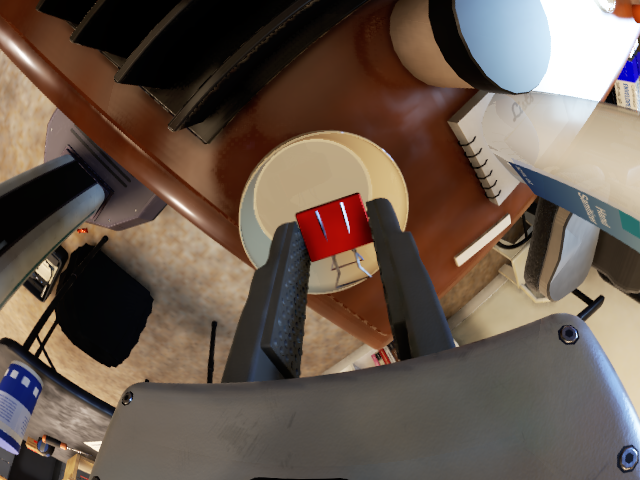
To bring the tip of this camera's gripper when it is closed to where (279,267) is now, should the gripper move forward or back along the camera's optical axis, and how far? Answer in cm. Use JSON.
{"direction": "back", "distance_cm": 4.2}

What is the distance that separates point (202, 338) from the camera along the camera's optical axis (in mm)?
1330

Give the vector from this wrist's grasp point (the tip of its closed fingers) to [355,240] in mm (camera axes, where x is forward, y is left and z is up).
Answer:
(-13, -8, -12)

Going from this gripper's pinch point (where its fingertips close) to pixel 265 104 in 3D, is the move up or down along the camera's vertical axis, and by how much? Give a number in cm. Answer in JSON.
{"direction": "up", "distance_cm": 6.5}

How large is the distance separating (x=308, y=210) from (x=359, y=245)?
0.03 m

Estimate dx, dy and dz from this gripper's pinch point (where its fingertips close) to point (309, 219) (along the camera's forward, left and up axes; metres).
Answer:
(-0.012, 0.013, -0.002)

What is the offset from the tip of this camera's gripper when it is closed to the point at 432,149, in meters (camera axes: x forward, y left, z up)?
(0.037, -0.070, 0.051)

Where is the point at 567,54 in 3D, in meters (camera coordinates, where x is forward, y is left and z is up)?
(0.165, -0.243, 0.182)

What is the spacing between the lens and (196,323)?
1.28 meters

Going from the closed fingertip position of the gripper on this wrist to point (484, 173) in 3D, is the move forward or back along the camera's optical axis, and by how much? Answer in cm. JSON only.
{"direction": "forward", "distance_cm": 4.1}

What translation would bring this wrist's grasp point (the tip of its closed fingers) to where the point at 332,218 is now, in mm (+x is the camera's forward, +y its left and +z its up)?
(-13, 2, -1)

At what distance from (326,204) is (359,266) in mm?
33

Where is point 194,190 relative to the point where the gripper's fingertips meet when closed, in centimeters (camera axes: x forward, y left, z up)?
(1.5, 8.4, 1.8)

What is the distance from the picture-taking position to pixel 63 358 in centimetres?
119.0

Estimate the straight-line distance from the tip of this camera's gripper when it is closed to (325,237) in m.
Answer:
0.02

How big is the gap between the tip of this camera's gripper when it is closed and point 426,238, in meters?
0.10

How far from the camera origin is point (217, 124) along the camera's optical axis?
139 millimetres

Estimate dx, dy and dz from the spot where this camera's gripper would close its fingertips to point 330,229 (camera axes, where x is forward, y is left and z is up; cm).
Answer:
(-1.3, 0.3, -0.7)

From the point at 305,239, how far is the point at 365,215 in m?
0.03

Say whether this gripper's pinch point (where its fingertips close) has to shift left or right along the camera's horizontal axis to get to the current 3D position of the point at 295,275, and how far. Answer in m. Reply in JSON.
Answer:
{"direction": "left", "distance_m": 0.018}
